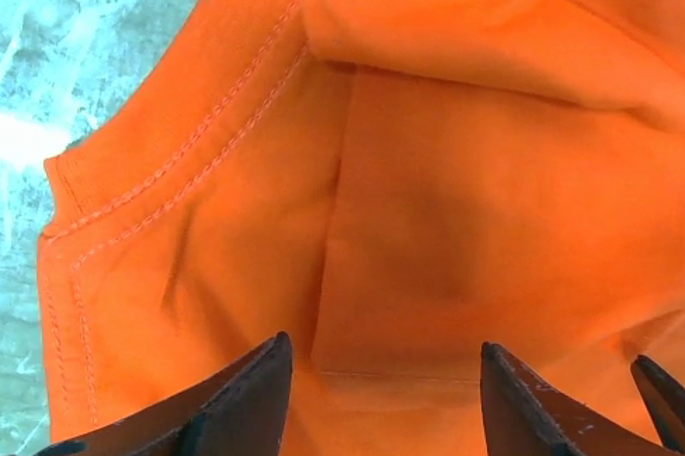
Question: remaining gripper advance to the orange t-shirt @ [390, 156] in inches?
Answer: 1.9 inches

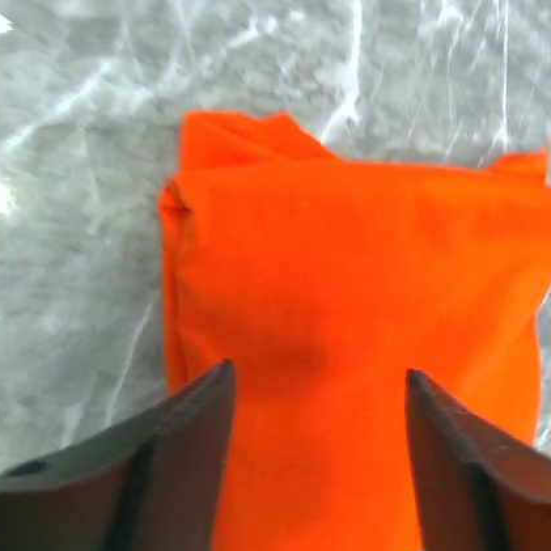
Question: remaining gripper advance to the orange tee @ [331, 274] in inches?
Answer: 2.9 inches

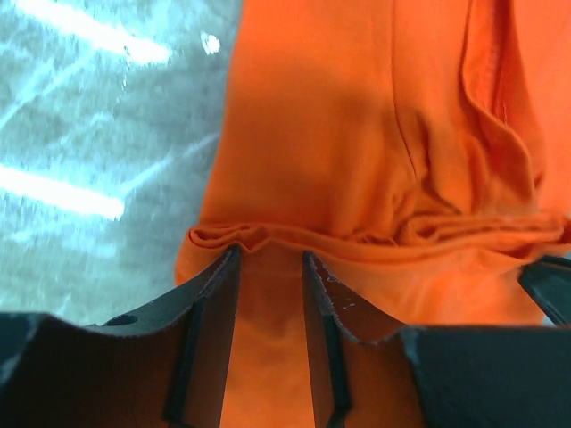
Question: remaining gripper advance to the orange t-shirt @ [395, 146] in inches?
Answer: 1.4 inches

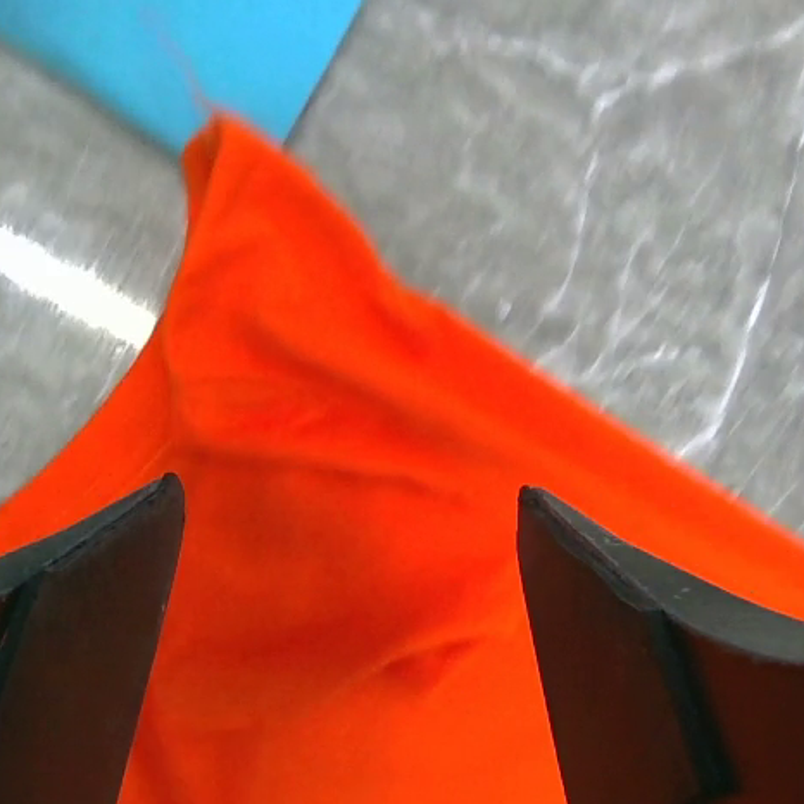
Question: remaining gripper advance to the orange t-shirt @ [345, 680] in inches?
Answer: 0.6 inches

